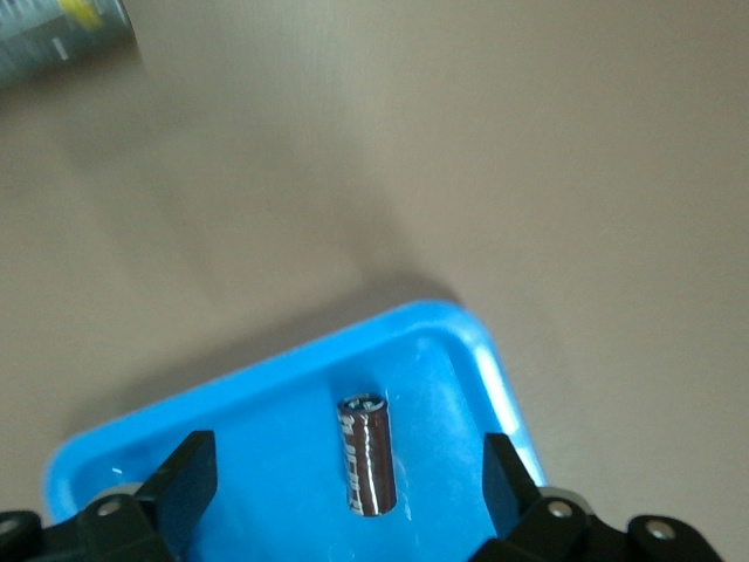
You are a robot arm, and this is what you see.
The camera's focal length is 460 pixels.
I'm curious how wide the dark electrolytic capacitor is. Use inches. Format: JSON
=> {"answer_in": 1.0}
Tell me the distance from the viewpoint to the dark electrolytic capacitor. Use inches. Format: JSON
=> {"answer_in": 9.6}
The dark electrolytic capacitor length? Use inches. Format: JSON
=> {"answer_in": 2.6}
